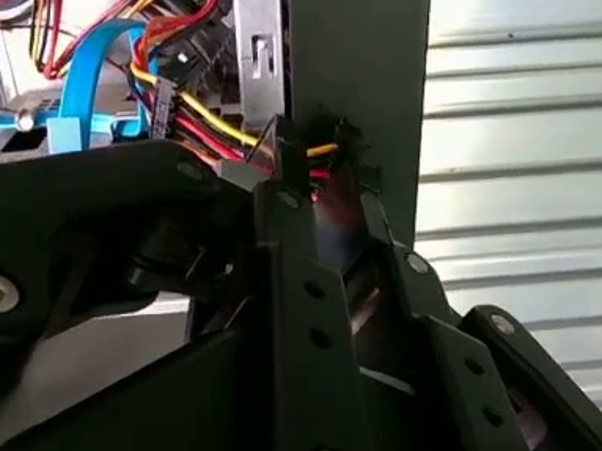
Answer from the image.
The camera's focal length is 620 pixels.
(1) What's the range from the camera to the surface at [587, 304]?
Solution: 0.437 meters.
(2) What's the range from the camera to the surface at [585, 242]?
Solution: 0.413 meters.
(3) What's the range from the camera to the surface at [363, 443]?
Solution: 0.072 meters.
(4) What's the range from the camera to the surface at [591, 87]?
Solution: 0.362 meters.
(5) What's the range from the camera to the surface at [348, 418]?
Solution: 0.074 meters.
(6) What's the range from the camera to the surface at [301, 99]?
Solution: 0.167 meters.
(7) depth from camera for the surface at [378, 112]
Solution: 0.171 meters.
